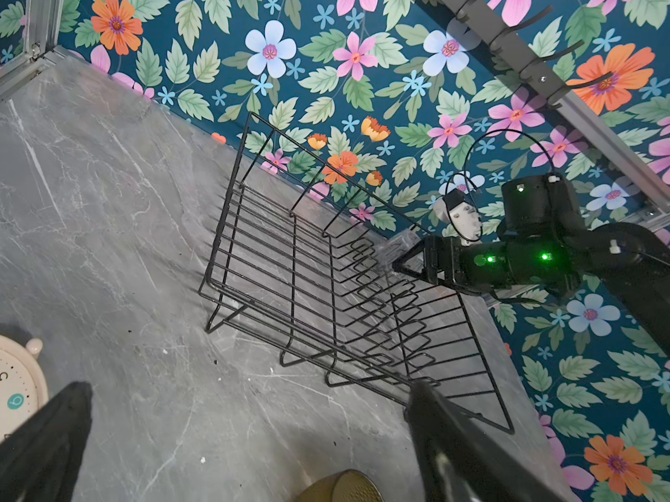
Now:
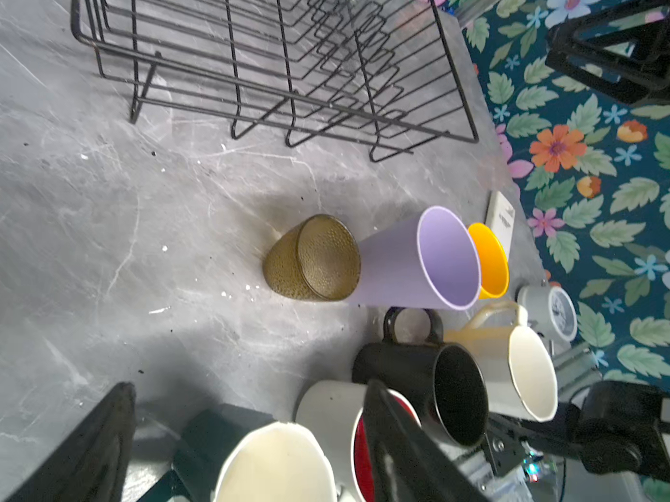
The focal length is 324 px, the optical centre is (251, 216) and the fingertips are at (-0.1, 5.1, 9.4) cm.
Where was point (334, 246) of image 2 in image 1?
out of view
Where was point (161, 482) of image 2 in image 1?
out of view
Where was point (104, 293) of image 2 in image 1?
[140, 493]
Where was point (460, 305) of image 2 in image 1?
out of view
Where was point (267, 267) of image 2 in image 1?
out of view
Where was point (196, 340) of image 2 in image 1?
out of view
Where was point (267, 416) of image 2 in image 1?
out of view
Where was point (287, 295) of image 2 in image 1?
out of view
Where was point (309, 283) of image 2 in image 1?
out of view
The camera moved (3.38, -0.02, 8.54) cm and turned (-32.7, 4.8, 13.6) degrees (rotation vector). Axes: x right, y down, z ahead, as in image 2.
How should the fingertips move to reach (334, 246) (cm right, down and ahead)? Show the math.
Match in image 1: out of view, so can't triangulate
Depth by eye ≈ 29.6 cm
Right of the camera = (x − centre x) × depth / focal length = (334 − 251) × 29.6 / 324 = 7.6 cm
Down from the camera = (y − centre y) × depth / focal length = (246 − 216) × 29.6 / 324 = 2.7 cm
Offset = (right, down, depth) − fingertips = (7.6, 2.7, 29.6) − (-0.1, 5.1, 9.4) = (7.7, -2.4, 20.2) cm
Between the fingers? no
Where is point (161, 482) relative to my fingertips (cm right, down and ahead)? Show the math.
Match in image 1: out of view, so can't triangulate
Depth by eye ≈ 24.4 cm
Right of the camera ≈ -6.8 cm
Down from the camera ≈ 18.9 cm
Offset = (right, down, depth) − fingertips = (-6.8, 18.9, 24.4) − (-0.1, 5.1, 9.4) = (-6.7, 13.8, 15.0) cm
Between the fingers? no
